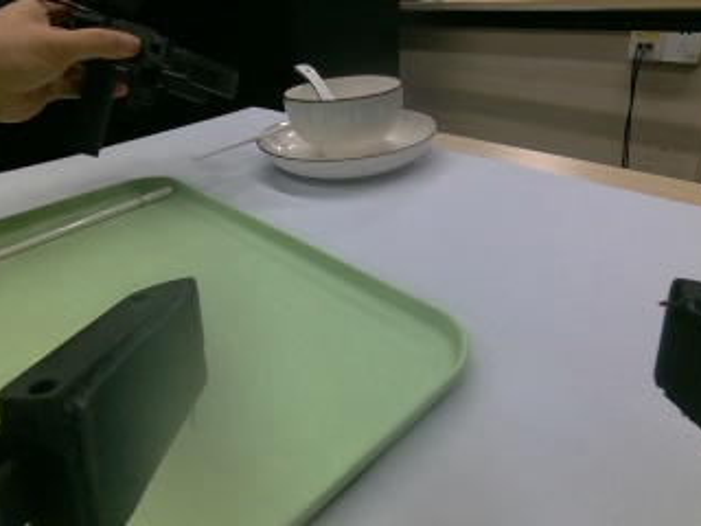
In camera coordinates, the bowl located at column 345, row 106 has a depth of 411 millimeters.
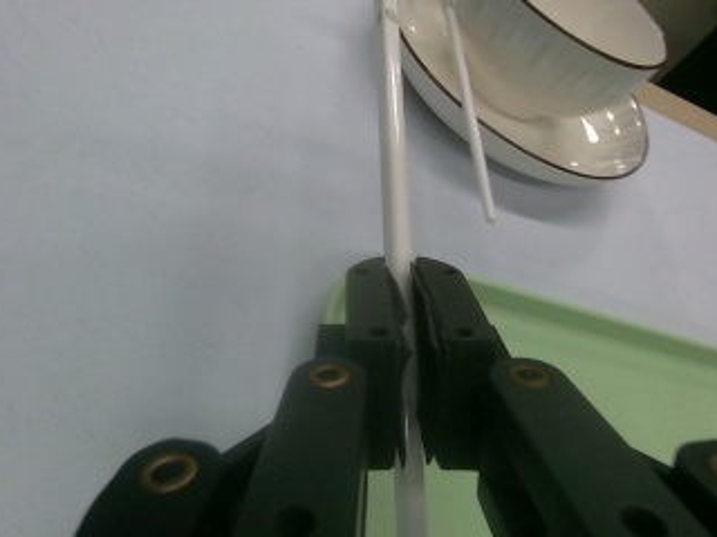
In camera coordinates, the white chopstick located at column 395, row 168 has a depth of 115 millimeters.
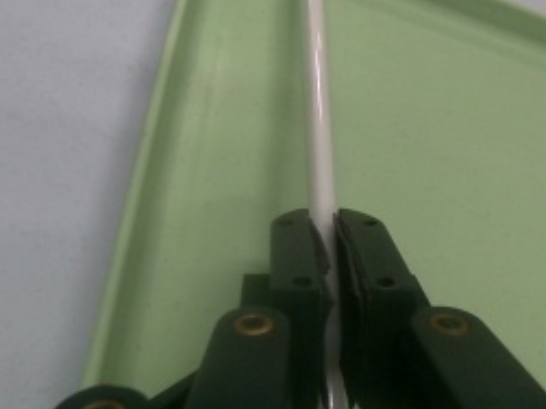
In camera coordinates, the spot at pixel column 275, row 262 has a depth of 82 millimeters.
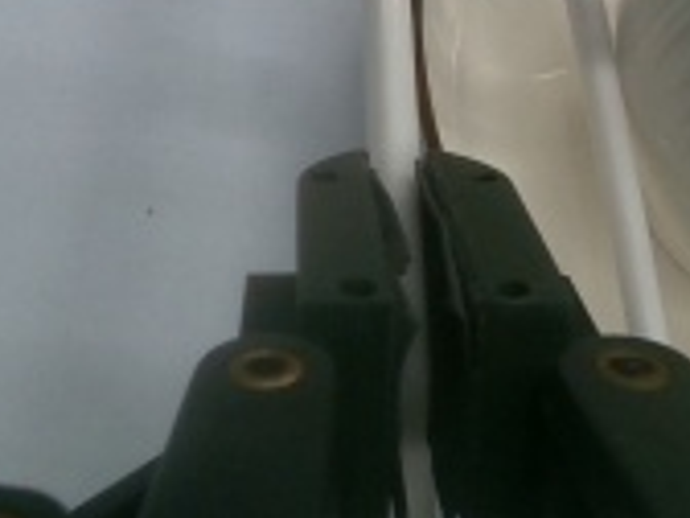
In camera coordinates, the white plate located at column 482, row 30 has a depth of 187 millimeters.
